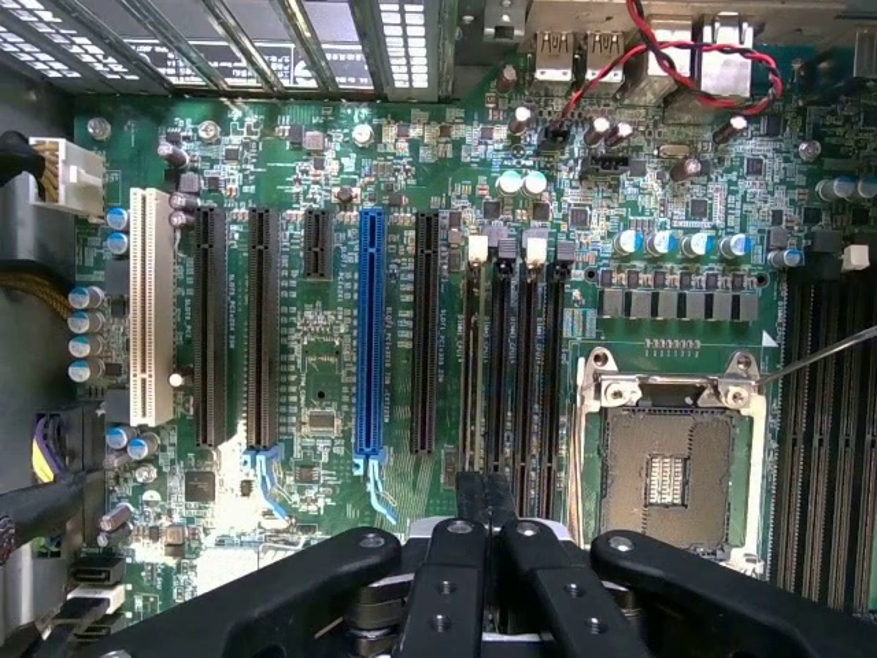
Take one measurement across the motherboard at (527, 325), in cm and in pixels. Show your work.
Physical span ≈ 26.5 cm
Edge pixels: (99, 355), (785, 307)
Apparent span = sqrt((785 - 99)^2 + (355 - 307)^2) = 688 px
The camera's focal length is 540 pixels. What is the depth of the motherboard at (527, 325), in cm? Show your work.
Depth = focal length * physical span / apparent span = 540 * 26.5 / 688 = 20.8 cm
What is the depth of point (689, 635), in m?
0.089
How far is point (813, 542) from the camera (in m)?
0.211
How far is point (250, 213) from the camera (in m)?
0.195
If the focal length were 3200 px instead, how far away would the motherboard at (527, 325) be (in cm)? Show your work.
Depth = focal length * physical span / apparent span = 3200 * 26.5 / 688 = 123.3 cm
